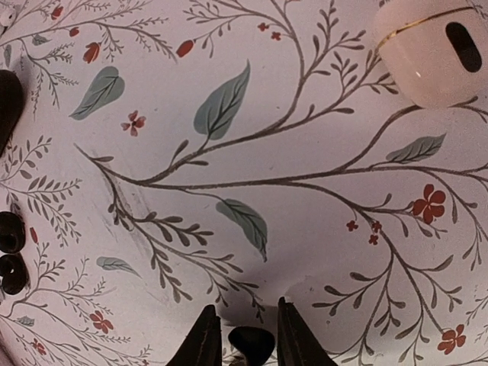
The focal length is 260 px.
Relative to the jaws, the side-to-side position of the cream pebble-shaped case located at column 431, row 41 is 6.0 cm to the right.
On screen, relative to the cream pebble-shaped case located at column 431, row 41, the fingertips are lower.
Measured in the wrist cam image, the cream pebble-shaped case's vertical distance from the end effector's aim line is 10.2 cm up.
